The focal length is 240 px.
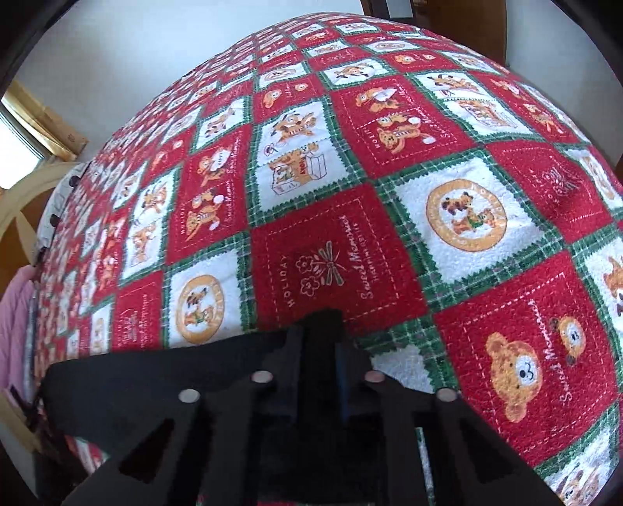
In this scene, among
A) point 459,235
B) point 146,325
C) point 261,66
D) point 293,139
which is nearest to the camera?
point 459,235

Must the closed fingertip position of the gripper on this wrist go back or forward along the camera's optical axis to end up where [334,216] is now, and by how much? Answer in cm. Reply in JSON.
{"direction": "forward", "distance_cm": 3.1}

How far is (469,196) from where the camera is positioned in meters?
0.127

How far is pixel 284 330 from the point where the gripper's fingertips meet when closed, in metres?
0.020

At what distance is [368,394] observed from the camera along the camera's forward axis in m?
0.072

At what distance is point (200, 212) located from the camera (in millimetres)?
215

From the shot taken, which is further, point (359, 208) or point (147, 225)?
point (147, 225)

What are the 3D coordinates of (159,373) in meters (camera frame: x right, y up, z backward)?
(-0.123, -0.084, -0.149)

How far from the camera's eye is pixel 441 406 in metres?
0.060

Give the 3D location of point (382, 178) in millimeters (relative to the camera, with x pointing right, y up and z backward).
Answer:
(49, 64, -159)

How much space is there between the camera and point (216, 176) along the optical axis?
229 millimetres

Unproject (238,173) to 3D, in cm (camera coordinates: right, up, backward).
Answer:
(-7.5, 9.5, -21.8)

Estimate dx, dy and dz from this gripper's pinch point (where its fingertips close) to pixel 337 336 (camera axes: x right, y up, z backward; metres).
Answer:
(0.011, 0.002, 0.011)

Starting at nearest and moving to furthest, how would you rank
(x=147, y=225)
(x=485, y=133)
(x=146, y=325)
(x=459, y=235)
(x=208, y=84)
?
(x=459, y=235)
(x=485, y=133)
(x=146, y=325)
(x=147, y=225)
(x=208, y=84)

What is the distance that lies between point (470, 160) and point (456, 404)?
0.164m

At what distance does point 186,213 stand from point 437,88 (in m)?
0.312

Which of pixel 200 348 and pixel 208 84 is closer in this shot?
pixel 200 348

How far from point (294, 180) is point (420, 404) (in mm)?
179

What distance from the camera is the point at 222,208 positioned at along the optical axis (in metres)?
0.206

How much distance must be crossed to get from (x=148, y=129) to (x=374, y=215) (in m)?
0.695

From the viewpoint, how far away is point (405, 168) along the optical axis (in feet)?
0.512

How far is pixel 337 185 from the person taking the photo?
0.563 ft

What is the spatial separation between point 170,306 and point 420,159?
0.236 metres

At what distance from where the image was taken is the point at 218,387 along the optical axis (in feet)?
0.440

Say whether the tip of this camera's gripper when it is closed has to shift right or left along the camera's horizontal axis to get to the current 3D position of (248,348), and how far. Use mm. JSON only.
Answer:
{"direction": "left", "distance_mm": 42}

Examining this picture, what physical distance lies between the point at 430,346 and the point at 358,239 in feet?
0.253
